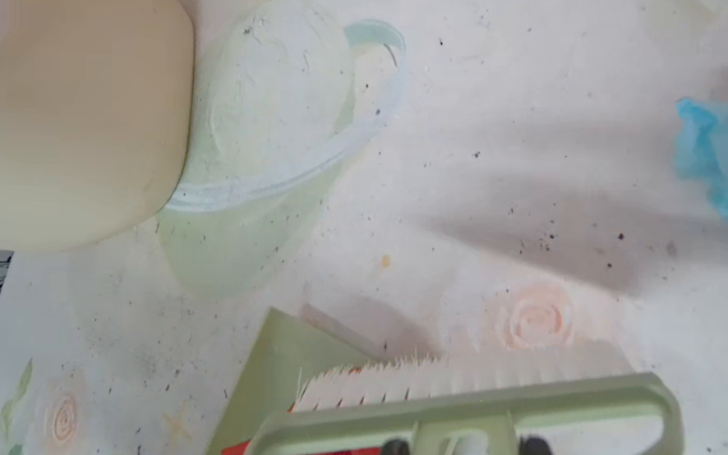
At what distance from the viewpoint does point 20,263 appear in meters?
0.577

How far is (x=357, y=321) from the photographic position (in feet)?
0.962

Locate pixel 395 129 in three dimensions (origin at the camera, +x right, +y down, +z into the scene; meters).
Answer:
(0.018, -0.050, 0.296)

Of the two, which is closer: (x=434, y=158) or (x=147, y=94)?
(x=434, y=158)

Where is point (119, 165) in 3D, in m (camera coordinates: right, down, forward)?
(-0.155, -0.041, 0.395)

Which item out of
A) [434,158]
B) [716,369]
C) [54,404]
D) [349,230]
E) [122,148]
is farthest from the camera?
[54,404]

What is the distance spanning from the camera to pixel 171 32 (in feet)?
1.404

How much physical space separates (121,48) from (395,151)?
0.212 meters

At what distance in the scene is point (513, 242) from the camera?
9.40 inches

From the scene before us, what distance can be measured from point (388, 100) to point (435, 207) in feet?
0.225

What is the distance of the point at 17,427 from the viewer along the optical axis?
0.514 m

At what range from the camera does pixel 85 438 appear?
443 mm

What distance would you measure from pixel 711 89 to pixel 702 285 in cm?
7.0

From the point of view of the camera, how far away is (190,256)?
400 mm

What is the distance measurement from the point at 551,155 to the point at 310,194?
151 millimetres

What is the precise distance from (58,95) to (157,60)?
7.5 cm

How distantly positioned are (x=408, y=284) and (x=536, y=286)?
6.8 cm

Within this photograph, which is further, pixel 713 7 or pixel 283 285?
pixel 283 285

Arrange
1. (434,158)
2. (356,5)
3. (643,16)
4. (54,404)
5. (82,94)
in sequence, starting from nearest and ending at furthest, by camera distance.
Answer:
(643,16), (434,158), (356,5), (82,94), (54,404)

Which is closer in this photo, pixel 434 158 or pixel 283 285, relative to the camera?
pixel 434 158

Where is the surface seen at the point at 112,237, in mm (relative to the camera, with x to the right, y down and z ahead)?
(-187, 3, 473)

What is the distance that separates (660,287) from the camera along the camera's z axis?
0.195 meters

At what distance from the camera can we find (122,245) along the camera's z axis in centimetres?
46.4
